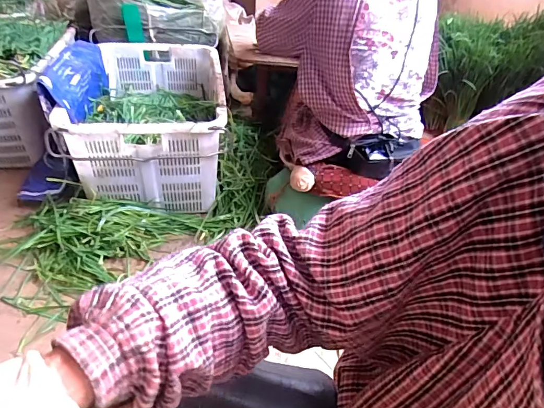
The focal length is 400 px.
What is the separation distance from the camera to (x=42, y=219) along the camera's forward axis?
42.83 inches

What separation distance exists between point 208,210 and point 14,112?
620 millimetres

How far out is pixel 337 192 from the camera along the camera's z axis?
1059 millimetres

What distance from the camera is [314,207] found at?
1.166m

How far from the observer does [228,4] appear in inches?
67.31

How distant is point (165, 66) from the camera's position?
1.465m

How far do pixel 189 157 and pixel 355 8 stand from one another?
1.830 feet

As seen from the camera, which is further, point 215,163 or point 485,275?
point 215,163

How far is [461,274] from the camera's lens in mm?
281

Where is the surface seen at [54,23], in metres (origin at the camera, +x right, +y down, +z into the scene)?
(-0.755, -0.626, 1.381)

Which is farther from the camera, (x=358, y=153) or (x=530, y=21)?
(x=530, y=21)

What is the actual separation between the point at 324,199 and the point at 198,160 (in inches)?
14.75

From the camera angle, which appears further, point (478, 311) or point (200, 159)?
point (200, 159)

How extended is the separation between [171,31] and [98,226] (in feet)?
2.654

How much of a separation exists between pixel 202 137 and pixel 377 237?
83.6 centimetres

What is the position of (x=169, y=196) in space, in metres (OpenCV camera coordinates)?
(-0.303, -0.022, 1.182)

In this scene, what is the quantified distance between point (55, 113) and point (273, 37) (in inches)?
23.23

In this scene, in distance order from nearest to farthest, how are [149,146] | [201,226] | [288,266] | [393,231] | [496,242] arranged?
[496,242], [393,231], [288,266], [149,146], [201,226]

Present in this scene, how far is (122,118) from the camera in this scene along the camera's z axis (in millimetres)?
1218

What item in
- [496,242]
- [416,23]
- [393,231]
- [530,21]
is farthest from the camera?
[530,21]

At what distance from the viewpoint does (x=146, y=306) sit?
0.867 feet

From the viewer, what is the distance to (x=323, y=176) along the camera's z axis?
3.479ft

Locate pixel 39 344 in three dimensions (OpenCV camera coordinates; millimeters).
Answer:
(-507, 307, 869)
